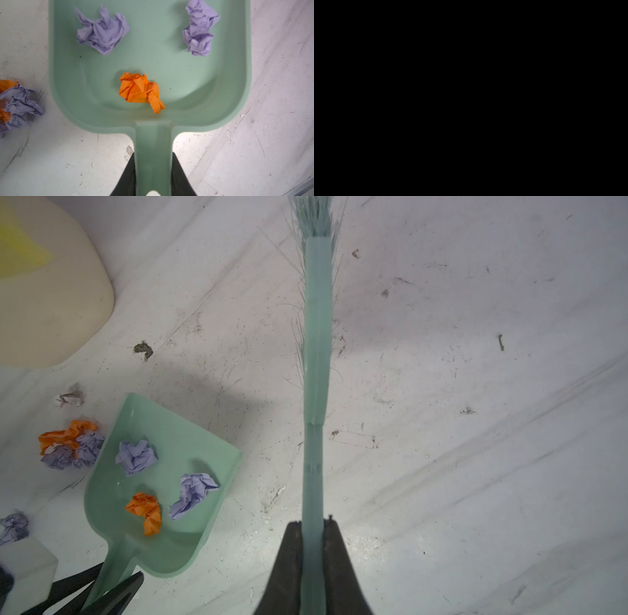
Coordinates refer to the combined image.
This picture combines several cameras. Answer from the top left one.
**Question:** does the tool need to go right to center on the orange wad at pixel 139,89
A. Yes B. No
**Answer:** B

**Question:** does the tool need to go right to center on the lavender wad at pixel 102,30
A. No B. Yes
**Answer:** A

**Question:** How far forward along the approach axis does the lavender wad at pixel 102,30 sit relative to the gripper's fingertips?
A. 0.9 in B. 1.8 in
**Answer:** B

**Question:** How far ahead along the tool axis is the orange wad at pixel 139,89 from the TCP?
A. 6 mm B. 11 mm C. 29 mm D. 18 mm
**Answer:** C

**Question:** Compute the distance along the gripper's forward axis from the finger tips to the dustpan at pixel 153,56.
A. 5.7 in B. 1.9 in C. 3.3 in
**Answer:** B

